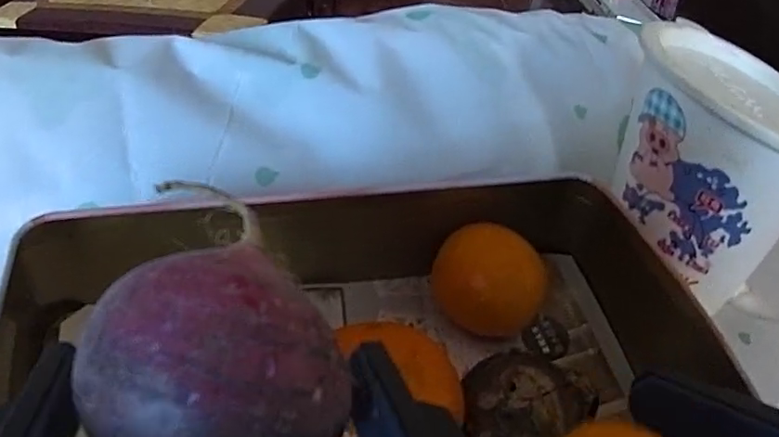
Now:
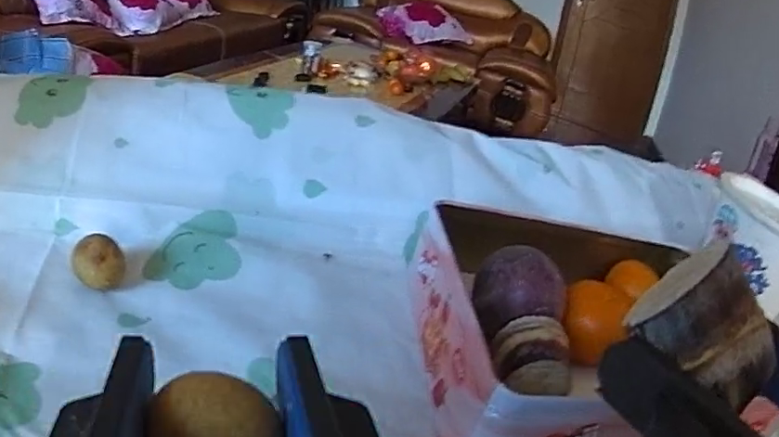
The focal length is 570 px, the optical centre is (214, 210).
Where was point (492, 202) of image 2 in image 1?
[193, 163]
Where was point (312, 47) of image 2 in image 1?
out of view
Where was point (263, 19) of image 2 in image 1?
out of view
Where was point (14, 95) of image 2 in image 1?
out of view
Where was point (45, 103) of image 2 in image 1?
out of view
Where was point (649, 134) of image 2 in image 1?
out of view
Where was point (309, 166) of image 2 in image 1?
out of view
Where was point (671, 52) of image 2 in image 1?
out of view
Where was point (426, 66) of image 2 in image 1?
out of view
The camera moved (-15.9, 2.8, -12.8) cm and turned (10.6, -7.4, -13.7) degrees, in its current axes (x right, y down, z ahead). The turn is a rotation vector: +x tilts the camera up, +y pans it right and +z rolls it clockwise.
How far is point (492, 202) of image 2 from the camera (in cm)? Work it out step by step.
Match in image 1: (193, 163)
Lens distortion: too large to triangulate
Depth by eye ≈ 34.1 cm
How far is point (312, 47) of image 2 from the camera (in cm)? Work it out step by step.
Match in image 1: out of view, so can't triangulate
Depth by eye ≈ 189.0 cm
